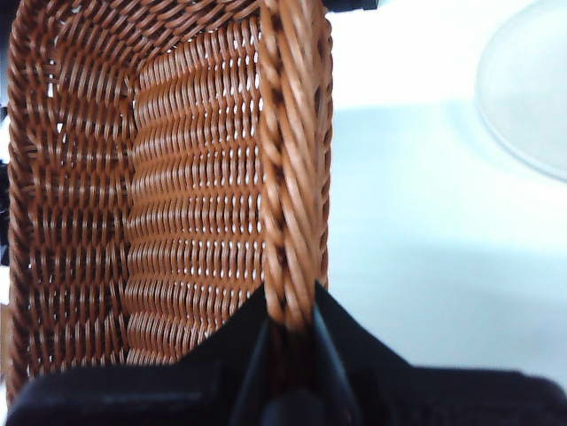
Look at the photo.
The reddish-brown wicker basket near (x=178, y=177) or the spot at (x=511, y=339): which one is farther away from the camera?
The spot at (x=511, y=339) is the more distant one.

is the spot at (x=512, y=67) nearer to camera compared to the spot at (x=466, y=347)
Nope

From the camera, how far is the spot at (x=550, y=289)?
Its depth is about 291 mm.

Measured from the camera, is the spot at (x=345, y=179) farther than the spot at (x=462, y=320)?
Yep

What's the spatial distance between the spot at (x=511, y=339) and the reddish-brown wicker basket near (x=178, y=177)?
Close to 253 mm.

Let me know the depth of the spot at (x=453, y=260).
Around 322 mm.

